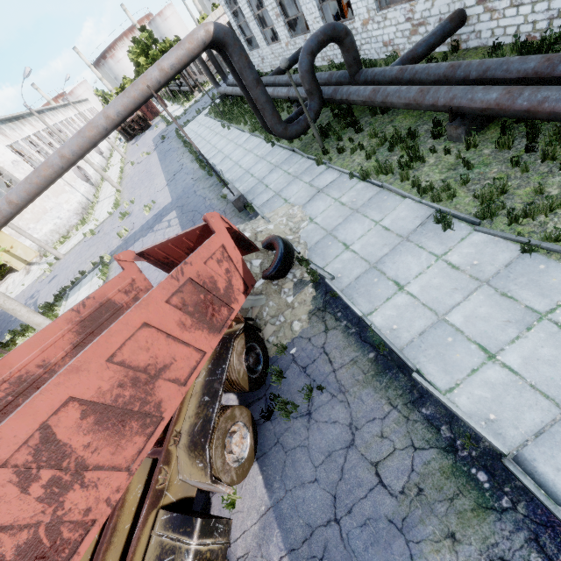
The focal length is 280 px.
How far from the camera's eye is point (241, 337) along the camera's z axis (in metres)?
5.84

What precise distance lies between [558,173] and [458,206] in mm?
1794

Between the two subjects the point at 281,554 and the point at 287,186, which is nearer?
the point at 281,554

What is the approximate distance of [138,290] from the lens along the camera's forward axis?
7172 mm

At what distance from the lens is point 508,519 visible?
11.2 feet

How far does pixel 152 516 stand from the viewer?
4.16 meters

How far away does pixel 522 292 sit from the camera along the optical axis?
4766mm

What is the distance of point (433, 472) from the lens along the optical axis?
402 cm

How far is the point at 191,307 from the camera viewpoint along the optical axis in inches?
182

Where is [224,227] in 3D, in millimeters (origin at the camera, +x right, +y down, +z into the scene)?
(-1161, -1106, 5852)

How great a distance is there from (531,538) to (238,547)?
13.7 feet

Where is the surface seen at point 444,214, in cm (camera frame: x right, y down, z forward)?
(365, -147, 622)

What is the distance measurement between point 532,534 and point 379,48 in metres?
17.6

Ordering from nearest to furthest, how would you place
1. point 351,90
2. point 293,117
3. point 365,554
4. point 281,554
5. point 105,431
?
point 105,431
point 365,554
point 281,554
point 351,90
point 293,117

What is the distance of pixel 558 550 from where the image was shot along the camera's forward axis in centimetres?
311

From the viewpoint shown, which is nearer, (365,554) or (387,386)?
(365,554)

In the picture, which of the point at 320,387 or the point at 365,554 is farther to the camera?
the point at 320,387

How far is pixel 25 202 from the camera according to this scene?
899 cm

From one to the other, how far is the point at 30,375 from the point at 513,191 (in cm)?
1009

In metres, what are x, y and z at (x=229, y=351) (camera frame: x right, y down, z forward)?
(-0.98, 1.37, 5.39)

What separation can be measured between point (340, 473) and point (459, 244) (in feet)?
16.3

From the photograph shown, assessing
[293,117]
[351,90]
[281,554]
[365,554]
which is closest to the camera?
[365,554]

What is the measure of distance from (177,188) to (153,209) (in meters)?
2.09
